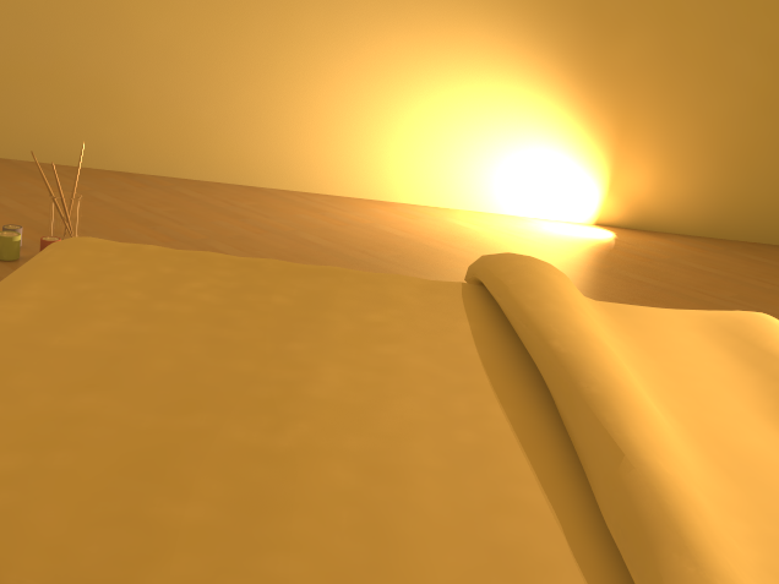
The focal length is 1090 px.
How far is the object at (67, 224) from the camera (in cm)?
343.0
